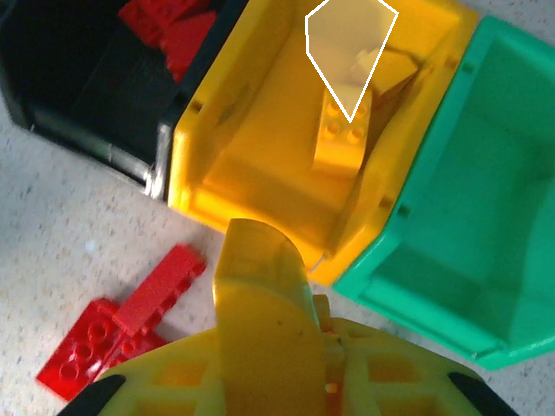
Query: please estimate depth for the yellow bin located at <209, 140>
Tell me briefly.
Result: Roughly 0.207 metres from the viewpoint.
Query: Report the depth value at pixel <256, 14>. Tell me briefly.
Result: About 0.187 metres.
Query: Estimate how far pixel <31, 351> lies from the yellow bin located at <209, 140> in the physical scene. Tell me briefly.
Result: Close to 0.206 metres.
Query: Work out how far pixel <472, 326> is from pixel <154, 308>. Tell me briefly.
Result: 0.203 metres or so.
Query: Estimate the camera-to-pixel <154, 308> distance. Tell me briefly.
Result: Close to 0.220 metres.
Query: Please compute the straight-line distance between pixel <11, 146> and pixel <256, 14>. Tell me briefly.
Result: It comes to 0.213 metres.
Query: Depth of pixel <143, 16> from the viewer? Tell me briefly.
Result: Depth: 0.245 metres.
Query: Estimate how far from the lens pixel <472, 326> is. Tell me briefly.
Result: Somewhere near 0.211 metres.
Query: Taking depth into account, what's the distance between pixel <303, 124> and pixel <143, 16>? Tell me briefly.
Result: 0.141 metres or so.
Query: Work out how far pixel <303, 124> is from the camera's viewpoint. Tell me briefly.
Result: Its depth is about 0.259 metres.
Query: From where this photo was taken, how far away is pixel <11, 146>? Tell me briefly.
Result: Close to 0.258 metres.
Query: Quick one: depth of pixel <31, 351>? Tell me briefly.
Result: Roughly 0.246 metres from the viewpoint.
